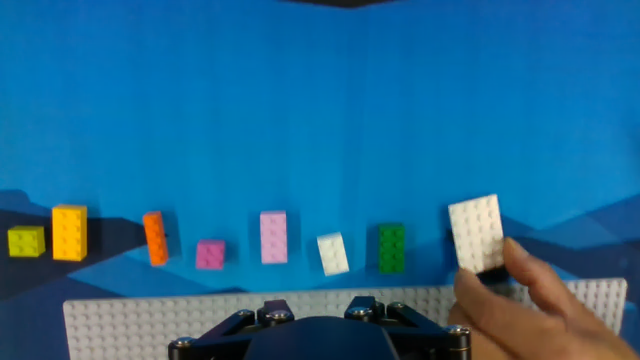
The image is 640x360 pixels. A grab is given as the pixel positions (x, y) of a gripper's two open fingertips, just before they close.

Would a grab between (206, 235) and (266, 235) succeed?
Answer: No

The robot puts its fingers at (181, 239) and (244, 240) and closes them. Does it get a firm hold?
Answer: Yes

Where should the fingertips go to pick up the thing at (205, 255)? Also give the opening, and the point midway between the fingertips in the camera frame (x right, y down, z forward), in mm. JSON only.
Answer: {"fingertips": [[182, 249], [242, 250]], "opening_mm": 38, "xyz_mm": [-71, 41, 289]}

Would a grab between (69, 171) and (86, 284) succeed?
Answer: Yes

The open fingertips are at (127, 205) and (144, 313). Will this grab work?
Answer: No

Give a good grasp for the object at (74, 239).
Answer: [[31, 194], [114, 263]]

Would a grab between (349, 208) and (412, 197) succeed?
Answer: No

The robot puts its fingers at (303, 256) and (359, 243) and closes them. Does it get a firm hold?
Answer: Yes

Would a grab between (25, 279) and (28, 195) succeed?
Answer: Yes

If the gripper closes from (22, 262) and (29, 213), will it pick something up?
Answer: Yes

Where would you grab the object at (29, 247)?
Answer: [[28, 271], [29, 204]]

